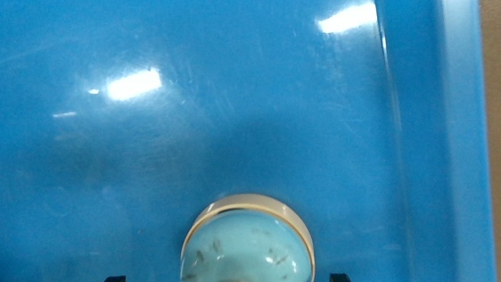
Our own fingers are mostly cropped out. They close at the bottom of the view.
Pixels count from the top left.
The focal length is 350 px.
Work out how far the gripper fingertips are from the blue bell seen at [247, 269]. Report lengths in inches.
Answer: Around 1.2 in
